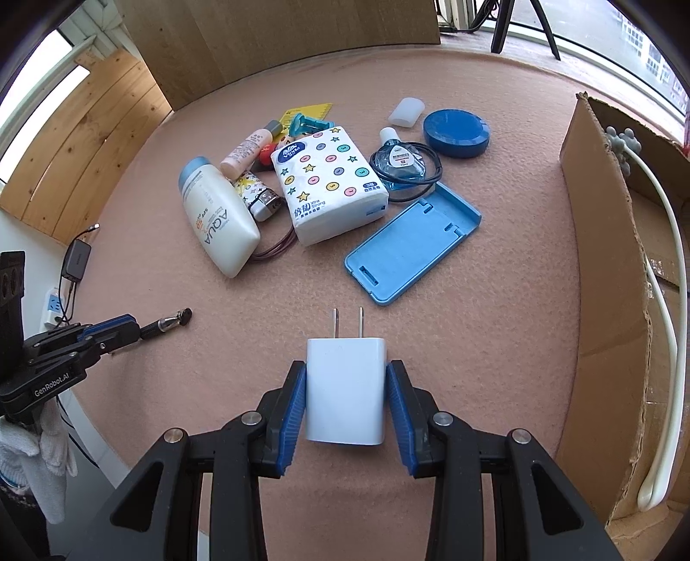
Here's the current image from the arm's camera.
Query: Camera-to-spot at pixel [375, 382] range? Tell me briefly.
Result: It's roughly 10 centimeters from the lens.
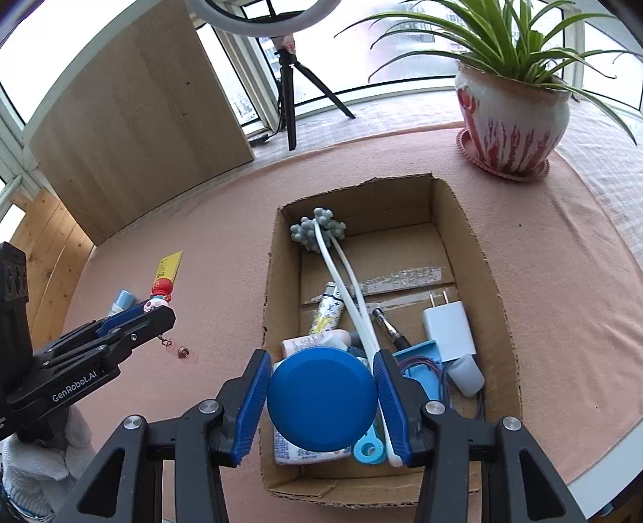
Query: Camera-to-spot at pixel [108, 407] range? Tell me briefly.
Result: It's roughly 26 centimeters from the lens.
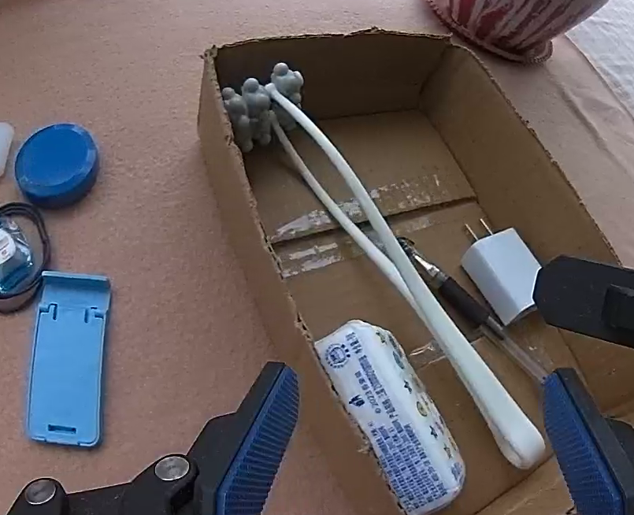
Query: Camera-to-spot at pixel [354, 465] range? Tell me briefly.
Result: It's roughly 17 centimeters from the lens.
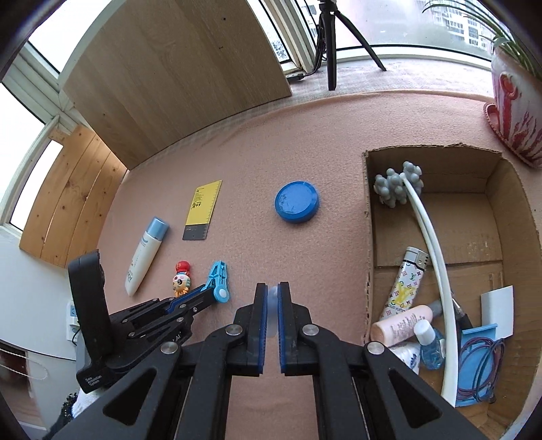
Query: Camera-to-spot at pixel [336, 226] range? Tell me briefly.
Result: It's roughly 20 centimeters from the lens.
